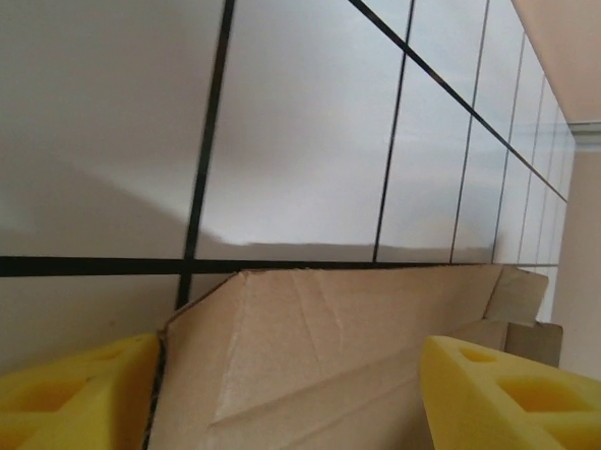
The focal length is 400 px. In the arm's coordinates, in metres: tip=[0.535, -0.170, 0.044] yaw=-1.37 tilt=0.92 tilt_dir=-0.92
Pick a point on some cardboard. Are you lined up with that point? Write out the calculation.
Cardboard: at (289, 359)
Spot straight below the gripper: (217, 325)
Gap right in the image ~ 0.031 m
Gap up in the image ~ -0.022 m
Image right, in the arm's axes = (cos(yaw), sin(yaw)) = (cos(-1.37), sin(-1.37)) = (0.199, -0.980)
Image up, in the arm's axes = (-sin(yaw), cos(yaw)) = (0.980, 0.199)
Move = gap right * image right + gap up * image up = 0.031 * (0.199, -0.980) + (-0.022) * (0.980, 0.199) = (-0.015, -0.035) m
New position = tip + move = (0.535, -0.170) + (-0.015, -0.035) = (0.520, -0.205) m
Length of the move = sqrt((-0.015)**2 + (-0.035)**2) = 0.038 m
Lined up (within 0.02 m)? 0.038 >= 0.02, so no
